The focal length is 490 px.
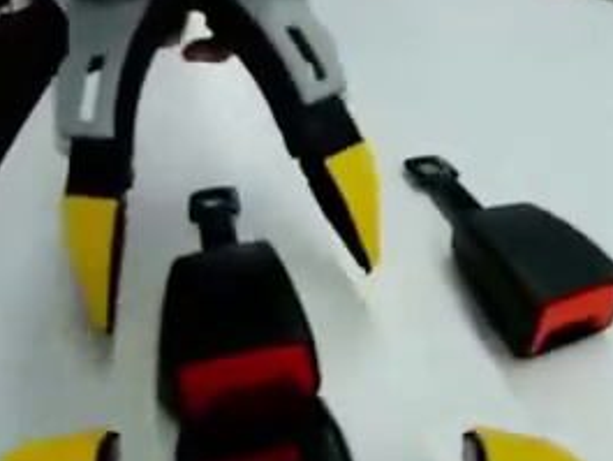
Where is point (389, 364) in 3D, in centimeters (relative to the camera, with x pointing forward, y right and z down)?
(17.3, 3.1, 4.9)

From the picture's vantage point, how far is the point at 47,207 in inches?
11.21

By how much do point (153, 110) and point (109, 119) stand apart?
0.266 m

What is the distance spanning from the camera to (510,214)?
20.1 cm

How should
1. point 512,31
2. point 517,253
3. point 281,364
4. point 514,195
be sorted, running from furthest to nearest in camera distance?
point 512,31
point 514,195
point 517,253
point 281,364

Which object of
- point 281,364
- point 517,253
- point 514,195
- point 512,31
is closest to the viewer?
point 281,364

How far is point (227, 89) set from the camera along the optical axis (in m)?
0.437

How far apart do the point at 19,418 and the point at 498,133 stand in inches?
13.15

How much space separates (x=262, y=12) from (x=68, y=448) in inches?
6.54

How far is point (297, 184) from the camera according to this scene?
0.284 meters

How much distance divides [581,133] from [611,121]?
0.053 metres

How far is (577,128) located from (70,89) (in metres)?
0.343

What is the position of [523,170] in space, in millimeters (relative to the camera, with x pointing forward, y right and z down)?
(281, 136, -37)

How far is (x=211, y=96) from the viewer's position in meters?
0.427

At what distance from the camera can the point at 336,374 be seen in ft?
0.564

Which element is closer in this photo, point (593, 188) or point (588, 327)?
point (588, 327)

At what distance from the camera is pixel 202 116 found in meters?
0.384

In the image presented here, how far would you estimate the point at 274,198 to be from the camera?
0.273 m

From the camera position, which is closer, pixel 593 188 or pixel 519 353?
pixel 519 353

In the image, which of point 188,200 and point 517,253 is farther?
point 188,200

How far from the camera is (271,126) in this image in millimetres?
356

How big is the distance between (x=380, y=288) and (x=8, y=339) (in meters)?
0.171

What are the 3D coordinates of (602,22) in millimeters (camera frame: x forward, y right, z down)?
(683, 525, -358)
